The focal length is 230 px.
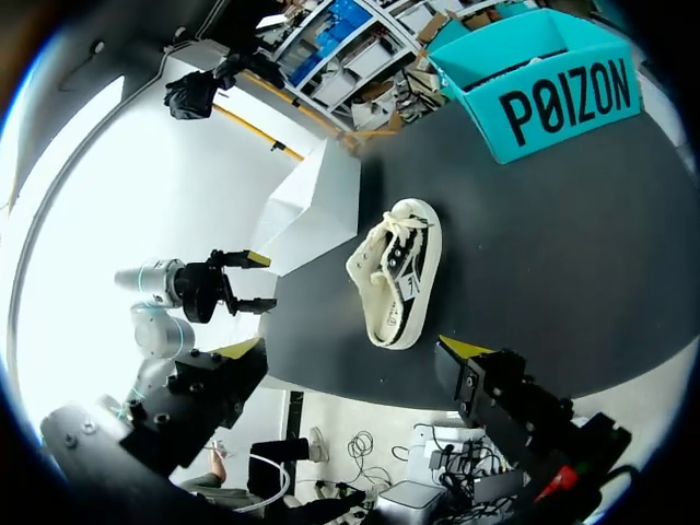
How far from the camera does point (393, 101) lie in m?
1.880

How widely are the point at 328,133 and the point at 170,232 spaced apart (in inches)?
70.29

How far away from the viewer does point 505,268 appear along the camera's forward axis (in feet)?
0.878

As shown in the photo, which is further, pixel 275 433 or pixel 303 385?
pixel 275 433

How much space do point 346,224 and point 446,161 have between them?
27.2 centimetres

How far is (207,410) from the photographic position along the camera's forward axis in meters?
0.053

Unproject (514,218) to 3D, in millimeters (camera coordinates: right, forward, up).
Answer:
(240, 278, 64)

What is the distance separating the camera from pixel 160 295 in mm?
307

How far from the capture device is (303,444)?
3.553ft

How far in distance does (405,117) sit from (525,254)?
70.33 inches

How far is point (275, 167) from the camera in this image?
70.73 inches

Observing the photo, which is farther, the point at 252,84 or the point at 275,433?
the point at 252,84

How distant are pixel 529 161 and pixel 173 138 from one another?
6.867 ft

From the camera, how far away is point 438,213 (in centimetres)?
39.5

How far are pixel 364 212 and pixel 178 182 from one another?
151.1 cm

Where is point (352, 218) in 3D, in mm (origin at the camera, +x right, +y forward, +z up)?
(-1, 565, 106)

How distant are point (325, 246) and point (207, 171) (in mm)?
1449

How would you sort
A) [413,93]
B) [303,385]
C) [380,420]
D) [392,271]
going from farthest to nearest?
[413,93] > [380,420] > [303,385] > [392,271]

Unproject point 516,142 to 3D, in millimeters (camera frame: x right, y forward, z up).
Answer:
(266, 268, 193)

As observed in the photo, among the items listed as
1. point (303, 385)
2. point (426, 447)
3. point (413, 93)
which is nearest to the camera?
point (303, 385)

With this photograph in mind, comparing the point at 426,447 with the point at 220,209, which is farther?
the point at 220,209

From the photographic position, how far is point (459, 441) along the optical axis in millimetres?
632

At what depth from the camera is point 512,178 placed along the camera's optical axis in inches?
11.68
